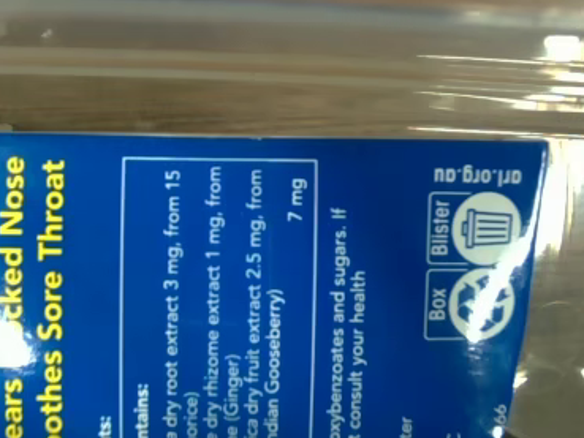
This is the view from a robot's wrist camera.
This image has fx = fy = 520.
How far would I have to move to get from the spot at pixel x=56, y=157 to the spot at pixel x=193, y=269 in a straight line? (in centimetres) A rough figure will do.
2 centimetres.

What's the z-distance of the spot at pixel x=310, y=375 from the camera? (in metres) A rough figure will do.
0.06 metres.

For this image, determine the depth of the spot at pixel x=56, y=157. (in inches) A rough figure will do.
2 inches.

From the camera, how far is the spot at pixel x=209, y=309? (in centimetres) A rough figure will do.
6 centimetres.

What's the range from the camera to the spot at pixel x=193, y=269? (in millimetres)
60 millimetres.

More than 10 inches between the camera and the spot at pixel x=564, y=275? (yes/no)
No.

